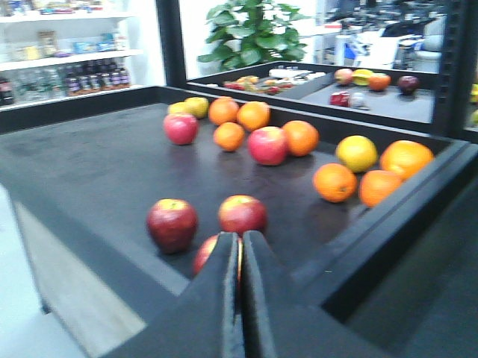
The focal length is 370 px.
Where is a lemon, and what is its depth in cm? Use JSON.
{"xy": [355, 151], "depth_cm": 81.2}
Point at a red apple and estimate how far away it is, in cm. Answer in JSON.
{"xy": [172, 220], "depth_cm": 54.8}
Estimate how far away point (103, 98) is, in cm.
139.4
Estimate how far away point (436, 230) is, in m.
0.612
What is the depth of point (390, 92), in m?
1.565
